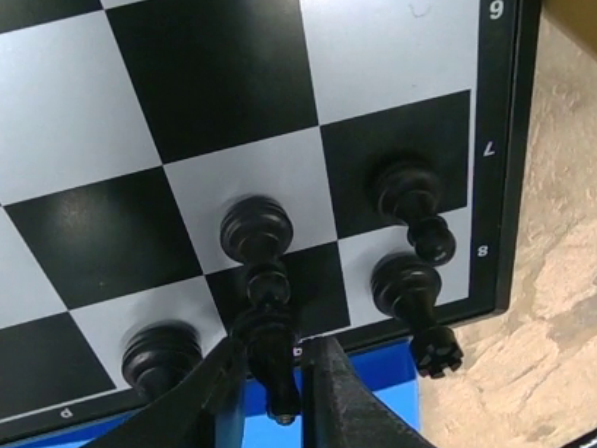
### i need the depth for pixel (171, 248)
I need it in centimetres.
13.6cm

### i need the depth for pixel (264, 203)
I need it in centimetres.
13.2cm

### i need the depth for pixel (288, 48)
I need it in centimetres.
11.2cm

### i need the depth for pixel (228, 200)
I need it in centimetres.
13.1cm

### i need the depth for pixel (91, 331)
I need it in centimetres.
14.8cm

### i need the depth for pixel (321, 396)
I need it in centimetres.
10.3cm

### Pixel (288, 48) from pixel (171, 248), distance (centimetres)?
5.1cm

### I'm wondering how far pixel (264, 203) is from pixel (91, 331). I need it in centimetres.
5.3cm

